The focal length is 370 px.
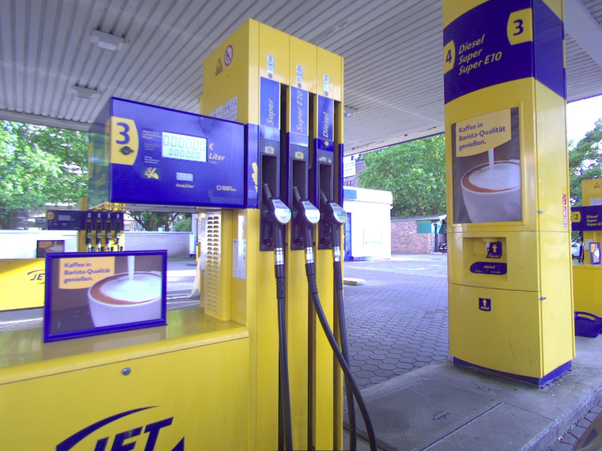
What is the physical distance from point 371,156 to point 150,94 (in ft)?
136

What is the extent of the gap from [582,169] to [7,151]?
4207 cm

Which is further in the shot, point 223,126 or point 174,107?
point 223,126

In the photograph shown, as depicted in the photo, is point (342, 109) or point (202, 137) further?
point (342, 109)

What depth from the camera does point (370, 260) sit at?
77.0 ft

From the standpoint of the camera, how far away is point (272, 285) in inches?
400

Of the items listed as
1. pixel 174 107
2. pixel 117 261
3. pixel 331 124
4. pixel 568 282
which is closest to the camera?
pixel 174 107

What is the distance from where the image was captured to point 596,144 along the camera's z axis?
23100mm

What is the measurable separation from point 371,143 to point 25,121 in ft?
34.9

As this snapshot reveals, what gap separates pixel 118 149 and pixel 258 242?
67.5ft

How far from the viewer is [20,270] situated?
6.73m

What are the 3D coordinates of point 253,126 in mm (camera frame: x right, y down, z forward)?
(-182, -367, 1446)

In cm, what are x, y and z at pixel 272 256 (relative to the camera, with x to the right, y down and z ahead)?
(-151, 162, 2052)

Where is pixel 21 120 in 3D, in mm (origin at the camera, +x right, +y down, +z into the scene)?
(-7765, -2835, 10737)

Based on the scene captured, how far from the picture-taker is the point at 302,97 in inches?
71.7

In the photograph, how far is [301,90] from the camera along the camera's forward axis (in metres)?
1.57

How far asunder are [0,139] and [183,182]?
3615cm

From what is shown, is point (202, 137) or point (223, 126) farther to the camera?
point (223, 126)

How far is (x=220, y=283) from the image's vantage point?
8.74 metres

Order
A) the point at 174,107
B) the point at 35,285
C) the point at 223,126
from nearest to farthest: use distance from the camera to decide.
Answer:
the point at 174,107, the point at 223,126, the point at 35,285

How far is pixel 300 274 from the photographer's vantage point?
1051 centimetres

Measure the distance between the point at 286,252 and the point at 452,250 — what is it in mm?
16753

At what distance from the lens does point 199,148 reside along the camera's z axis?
1329 mm
